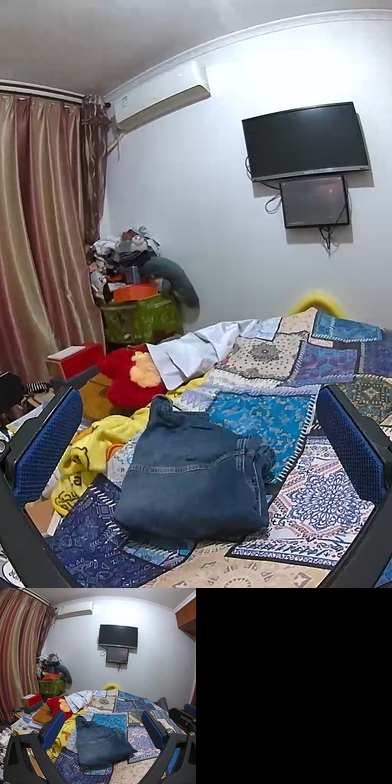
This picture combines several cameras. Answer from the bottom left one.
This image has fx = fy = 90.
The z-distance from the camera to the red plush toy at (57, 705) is 0.70 meters.
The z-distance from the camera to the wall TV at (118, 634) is 1.52 meters.
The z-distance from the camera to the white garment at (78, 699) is 0.90 meters.
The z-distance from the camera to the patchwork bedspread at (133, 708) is 0.74 meters.
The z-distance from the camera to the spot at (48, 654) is 1.93 meters.
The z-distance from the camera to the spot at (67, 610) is 1.50 meters.
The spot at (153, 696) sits 1.69 meters from the camera.
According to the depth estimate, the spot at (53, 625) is 1.77 meters from the camera.
